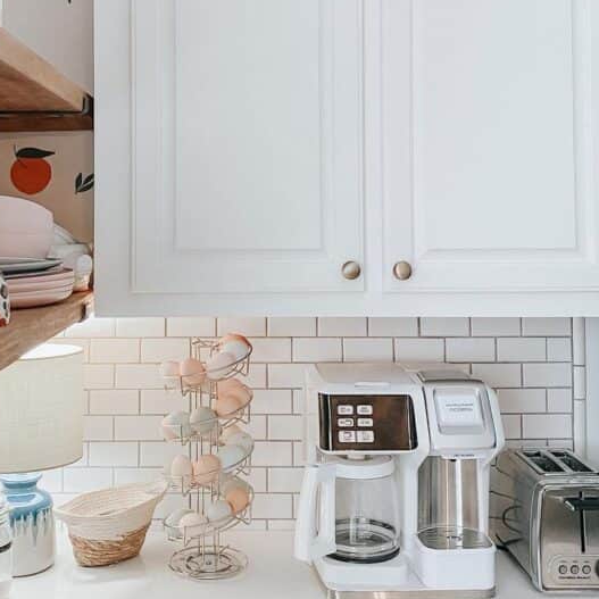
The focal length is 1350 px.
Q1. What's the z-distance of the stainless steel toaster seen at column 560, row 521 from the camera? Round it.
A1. approximately 1.9 m

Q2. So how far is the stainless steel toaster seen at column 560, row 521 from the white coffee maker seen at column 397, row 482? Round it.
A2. approximately 0.2 m

